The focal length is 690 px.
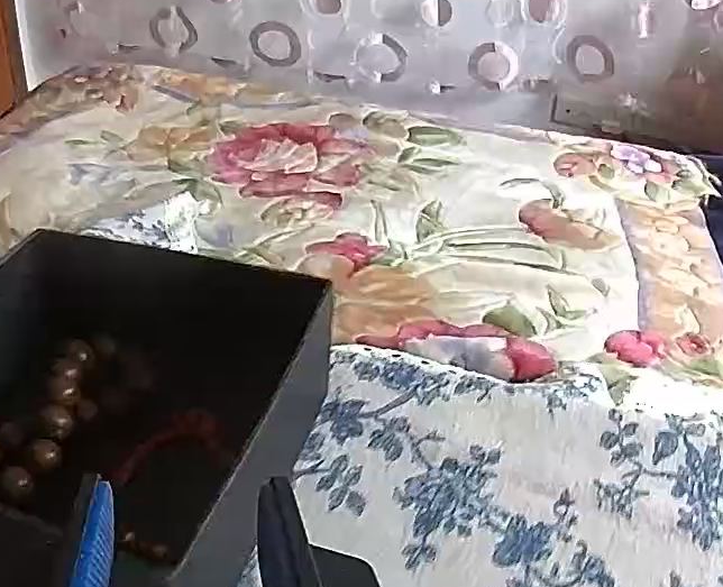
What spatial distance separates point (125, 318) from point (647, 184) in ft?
3.631

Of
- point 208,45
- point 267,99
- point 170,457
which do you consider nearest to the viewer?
point 170,457

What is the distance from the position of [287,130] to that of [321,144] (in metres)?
0.080

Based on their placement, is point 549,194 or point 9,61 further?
point 9,61

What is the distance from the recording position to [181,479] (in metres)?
0.228

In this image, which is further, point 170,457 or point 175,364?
point 175,364

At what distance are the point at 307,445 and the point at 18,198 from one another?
84.4cm

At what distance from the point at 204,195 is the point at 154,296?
78.0 cm

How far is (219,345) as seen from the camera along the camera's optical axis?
0.841 ft

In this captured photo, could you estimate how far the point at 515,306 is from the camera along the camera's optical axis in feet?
2.713

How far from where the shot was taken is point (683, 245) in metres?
1.011

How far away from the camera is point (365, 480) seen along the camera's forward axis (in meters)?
0.241

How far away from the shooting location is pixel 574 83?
1.915 m

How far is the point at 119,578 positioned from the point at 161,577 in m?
0.014

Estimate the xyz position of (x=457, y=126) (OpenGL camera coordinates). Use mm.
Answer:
(193, 316, -1297)

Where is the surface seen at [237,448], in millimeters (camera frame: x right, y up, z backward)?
(-44, -56, -241)

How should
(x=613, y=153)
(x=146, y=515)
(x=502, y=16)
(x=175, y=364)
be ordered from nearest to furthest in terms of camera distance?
(x=146, y=515) → (x=175, y=364) → (x=613, y=153) → (x=502, y=16)

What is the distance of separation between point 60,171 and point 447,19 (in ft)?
4.242

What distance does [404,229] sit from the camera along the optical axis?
973 millimetres

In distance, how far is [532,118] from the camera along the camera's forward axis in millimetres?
2009

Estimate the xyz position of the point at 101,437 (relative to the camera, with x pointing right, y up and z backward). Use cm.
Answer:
(-9.3, -5.3, -23.5)

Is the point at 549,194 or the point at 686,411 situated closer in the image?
the point at 686,411

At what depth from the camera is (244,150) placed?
3.778ft
